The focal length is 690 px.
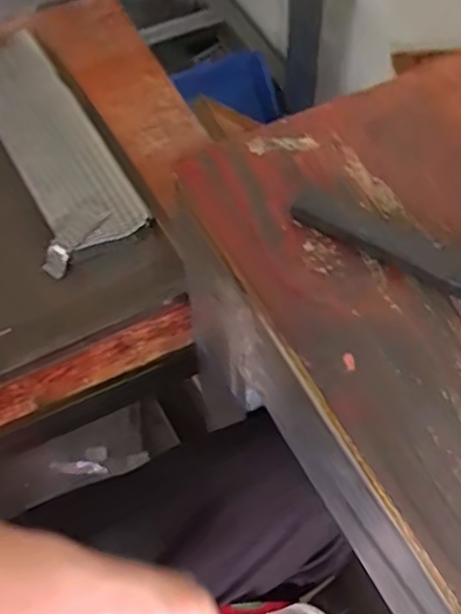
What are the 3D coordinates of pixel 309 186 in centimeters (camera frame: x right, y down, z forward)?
(4.7, -7.0, 40.8)

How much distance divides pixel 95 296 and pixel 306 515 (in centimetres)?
27.5

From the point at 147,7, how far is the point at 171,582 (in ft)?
4.96

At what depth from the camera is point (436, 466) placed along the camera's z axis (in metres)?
0.31

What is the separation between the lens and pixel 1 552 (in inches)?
13.75

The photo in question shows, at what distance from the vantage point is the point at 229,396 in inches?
26.95

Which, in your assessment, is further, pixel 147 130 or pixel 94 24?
pixel 94 24

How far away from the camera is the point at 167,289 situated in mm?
612

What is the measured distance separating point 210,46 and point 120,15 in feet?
2.22

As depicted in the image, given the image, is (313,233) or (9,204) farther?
(9,204)

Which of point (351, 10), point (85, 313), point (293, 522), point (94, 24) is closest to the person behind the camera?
point (293, 522)

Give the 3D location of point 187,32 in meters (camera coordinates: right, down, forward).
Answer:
(-0.084, -0.561, 1.486)

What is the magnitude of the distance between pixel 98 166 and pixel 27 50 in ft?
0.58

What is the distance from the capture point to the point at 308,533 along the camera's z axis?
1.632 ft

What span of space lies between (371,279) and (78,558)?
0.697 feet

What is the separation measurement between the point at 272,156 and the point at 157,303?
8.93 inches

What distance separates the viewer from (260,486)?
0.46 metres

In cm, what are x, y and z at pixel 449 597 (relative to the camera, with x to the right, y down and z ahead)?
(9.6, 12.8, 28.5)

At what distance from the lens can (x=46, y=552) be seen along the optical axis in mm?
351

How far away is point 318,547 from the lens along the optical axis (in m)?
0.52

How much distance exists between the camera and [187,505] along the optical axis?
0.46 metres

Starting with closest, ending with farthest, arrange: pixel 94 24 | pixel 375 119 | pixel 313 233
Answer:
pixel 313 233 < pixel 375 119 < pixel 94 24

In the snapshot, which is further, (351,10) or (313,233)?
(351,10)
